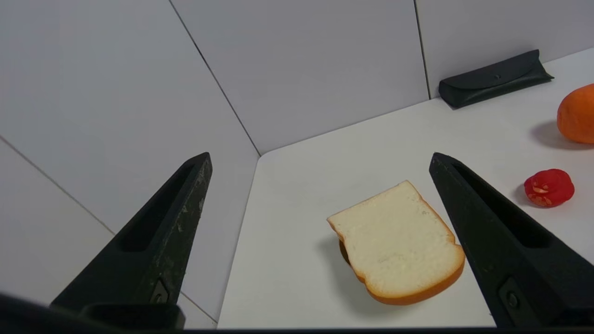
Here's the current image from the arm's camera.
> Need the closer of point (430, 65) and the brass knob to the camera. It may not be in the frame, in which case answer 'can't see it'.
can't see it
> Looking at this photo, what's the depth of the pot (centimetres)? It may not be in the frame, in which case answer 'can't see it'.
can't see it
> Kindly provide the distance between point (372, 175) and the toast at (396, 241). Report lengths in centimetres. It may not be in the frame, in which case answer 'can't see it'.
21.3 centimetres
